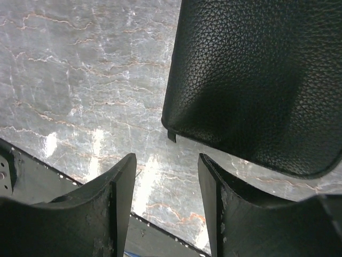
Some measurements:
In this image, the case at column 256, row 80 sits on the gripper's right.
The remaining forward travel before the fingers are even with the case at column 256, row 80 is 10 millimeters.
